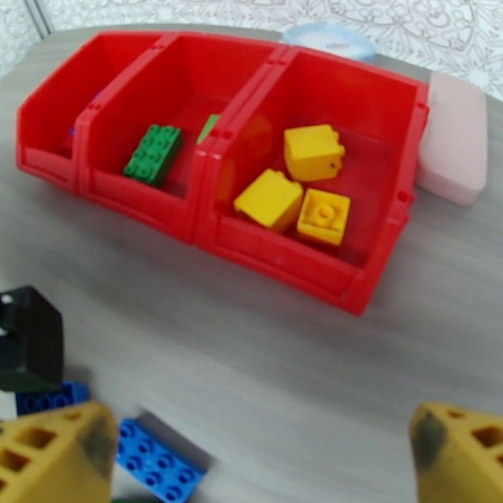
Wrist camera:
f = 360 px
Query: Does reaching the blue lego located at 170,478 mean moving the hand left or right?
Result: Left
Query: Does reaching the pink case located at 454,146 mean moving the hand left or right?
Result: Right
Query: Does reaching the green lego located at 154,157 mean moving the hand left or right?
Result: Left
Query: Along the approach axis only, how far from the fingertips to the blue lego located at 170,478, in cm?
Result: 3.7 centimetres
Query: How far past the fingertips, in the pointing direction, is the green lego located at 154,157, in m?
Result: 0.230 metres
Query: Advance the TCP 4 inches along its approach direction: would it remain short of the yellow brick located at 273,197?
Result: Yes
